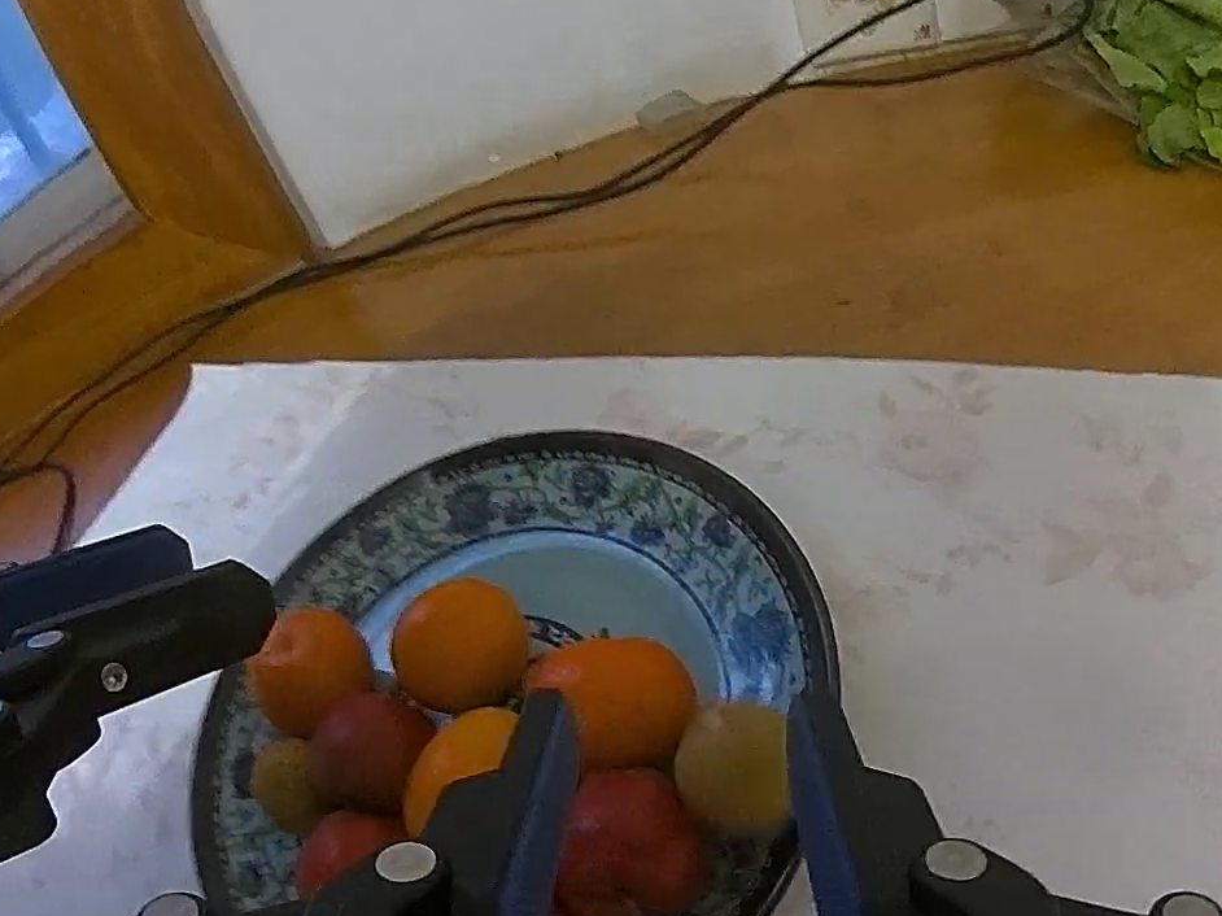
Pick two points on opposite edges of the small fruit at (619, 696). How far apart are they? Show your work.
True span ≈ 3.1 cm
Endpoints: (581, 641), (667, 765)
Apparent span = √((667 − 581)² + (765 − 641)²) = 151 px
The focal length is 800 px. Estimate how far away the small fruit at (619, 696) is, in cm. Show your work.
Distance from the camera = focal length × true span / apparent span = 800 × 3.1 / 151 = 16.4 cm
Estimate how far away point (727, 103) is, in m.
0.440
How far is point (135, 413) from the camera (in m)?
0.398
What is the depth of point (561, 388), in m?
0.288
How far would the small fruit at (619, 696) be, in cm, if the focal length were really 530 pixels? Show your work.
Distance from the camera = focal length × true span / apparent span = 530 × 3.1 / 151 = 10.9 cm
